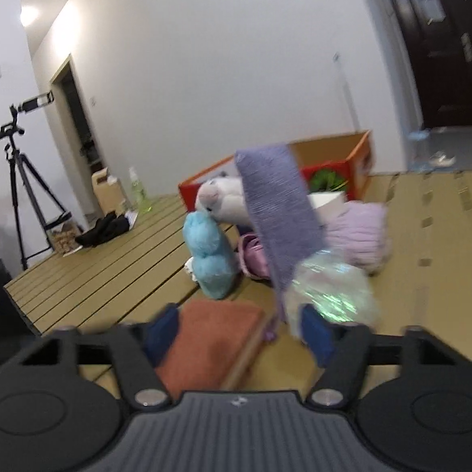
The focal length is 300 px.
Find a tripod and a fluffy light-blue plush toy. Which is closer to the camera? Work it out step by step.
Tripod: at (18, 161), depth ≈ 95.1 cm
Fluffy light-blue plush toy: at (214, 257), depth ≈ 29.4 cm
Depths: 29.4 < 95.1
Answer: fluffy light-blue plush toy
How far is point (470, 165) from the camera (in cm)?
178.2
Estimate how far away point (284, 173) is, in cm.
21.8
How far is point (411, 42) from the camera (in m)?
2.627
